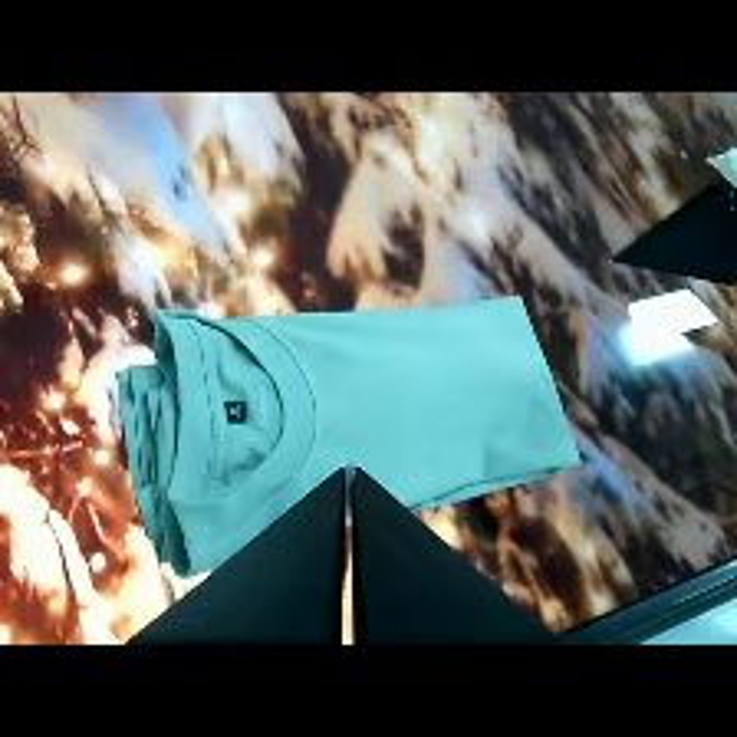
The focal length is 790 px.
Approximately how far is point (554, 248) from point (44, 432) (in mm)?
447

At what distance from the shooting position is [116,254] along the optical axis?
22.58 inches

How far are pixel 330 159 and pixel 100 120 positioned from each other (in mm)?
182

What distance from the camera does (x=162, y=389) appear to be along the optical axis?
541 millimetres

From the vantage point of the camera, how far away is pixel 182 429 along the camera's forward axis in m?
0.52

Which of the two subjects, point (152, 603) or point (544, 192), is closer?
point (152, 603)

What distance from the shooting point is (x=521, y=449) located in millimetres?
616

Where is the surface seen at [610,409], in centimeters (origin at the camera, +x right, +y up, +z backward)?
(22.3, -2.4, -66.0)

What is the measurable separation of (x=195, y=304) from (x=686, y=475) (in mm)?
427

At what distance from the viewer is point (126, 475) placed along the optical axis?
52.7cm

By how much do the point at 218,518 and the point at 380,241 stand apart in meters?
0.27

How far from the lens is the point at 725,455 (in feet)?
2.24

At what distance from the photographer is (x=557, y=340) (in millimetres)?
666

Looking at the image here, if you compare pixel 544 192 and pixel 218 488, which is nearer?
pixel 218 488

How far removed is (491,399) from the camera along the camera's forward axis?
618 millimetres

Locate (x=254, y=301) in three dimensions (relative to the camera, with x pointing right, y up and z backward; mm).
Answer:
(-66, 60, -594)

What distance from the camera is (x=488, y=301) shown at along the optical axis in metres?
0.65

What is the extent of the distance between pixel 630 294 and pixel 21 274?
0.50 metres

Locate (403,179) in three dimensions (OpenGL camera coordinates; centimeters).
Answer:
(5.0, 17.1, -66.9)

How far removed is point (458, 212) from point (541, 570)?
303mm
